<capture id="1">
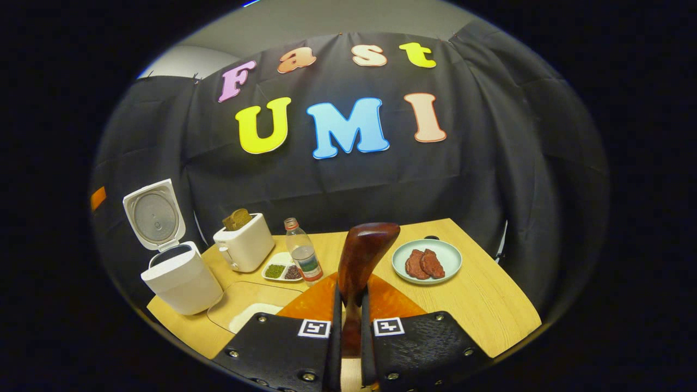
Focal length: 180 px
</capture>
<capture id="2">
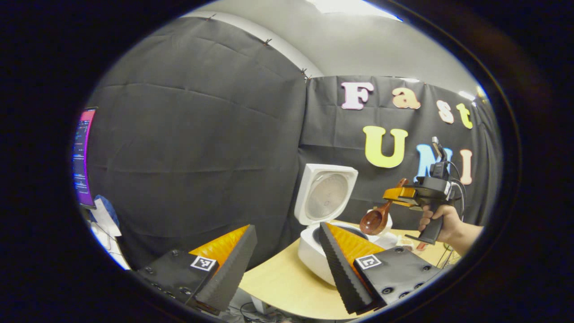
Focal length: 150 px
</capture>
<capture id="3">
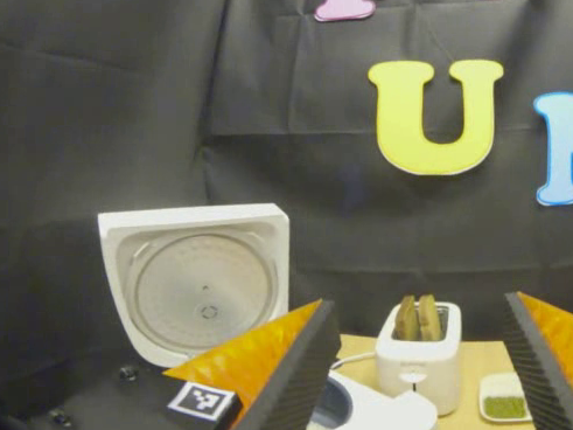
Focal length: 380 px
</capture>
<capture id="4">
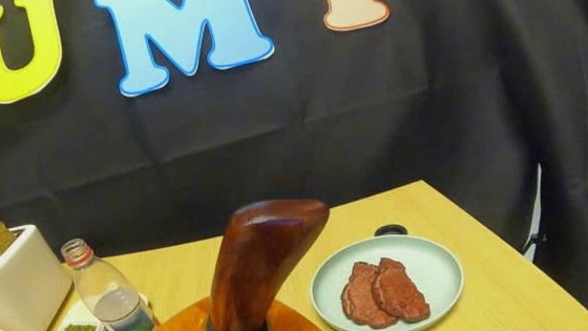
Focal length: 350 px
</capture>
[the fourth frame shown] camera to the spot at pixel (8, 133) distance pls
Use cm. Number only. 59.7
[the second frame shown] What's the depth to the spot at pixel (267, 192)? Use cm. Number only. 90.0
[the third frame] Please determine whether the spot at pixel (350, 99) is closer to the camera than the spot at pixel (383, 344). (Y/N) N.
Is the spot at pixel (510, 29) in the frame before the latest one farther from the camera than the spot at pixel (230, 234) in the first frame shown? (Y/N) Y.
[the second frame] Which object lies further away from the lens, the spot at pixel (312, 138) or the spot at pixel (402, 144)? spot at pixel (312, 138)
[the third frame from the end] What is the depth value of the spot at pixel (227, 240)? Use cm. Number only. 10.5
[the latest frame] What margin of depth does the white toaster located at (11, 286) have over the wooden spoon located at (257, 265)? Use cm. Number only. 25.9
